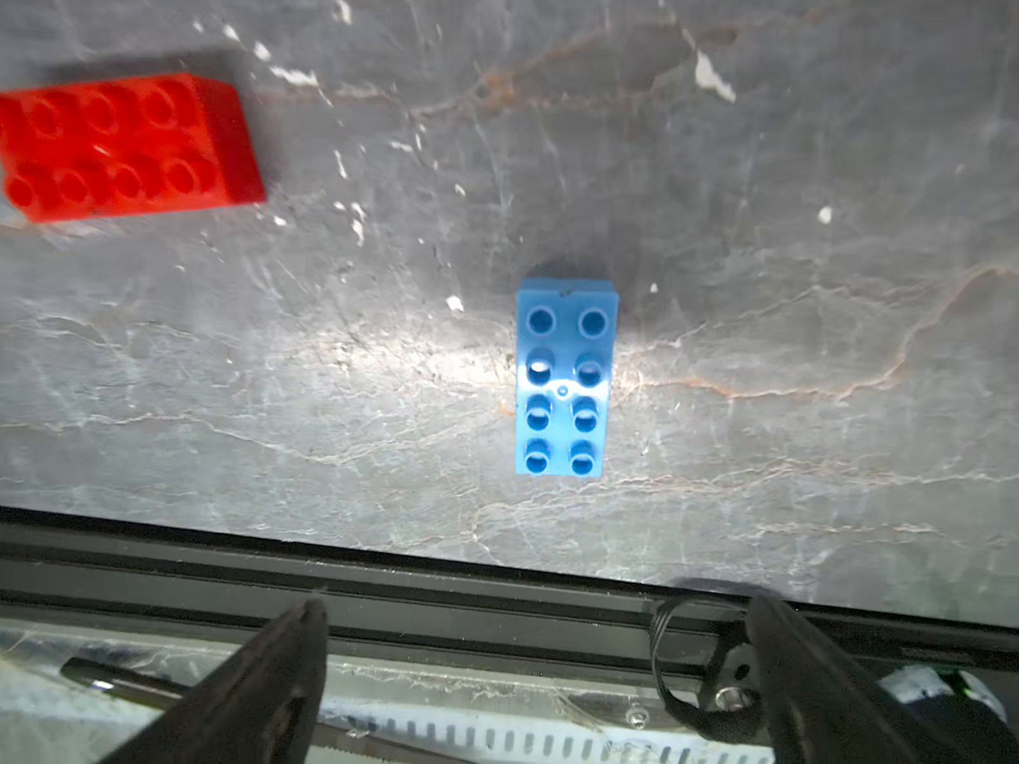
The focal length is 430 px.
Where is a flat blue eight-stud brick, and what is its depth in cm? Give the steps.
Position in the image: (565, 377)
Edges: (517, 366), (611, 376)
Apparent size = sqrt((611 - 517)^2 + (376 - 366)^2) = 95 px
Real size ≈ 3.1 cm
Distance from the camera = focal length * real size / apparent size = 430 * 3.1 / 95 = 14.0 cm
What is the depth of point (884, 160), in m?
0.135
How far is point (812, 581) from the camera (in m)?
0.200
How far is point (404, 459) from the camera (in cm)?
18.0
